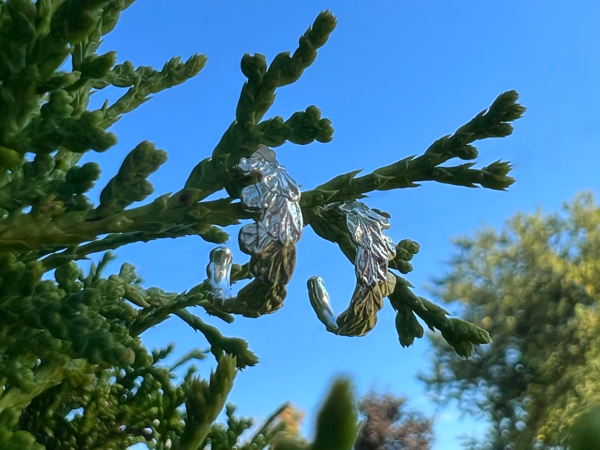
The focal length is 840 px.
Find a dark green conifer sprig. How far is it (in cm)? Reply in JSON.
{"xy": [434, 159], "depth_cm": 7.6}
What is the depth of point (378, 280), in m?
0.074
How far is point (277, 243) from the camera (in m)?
0.068
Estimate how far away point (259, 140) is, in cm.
7.3
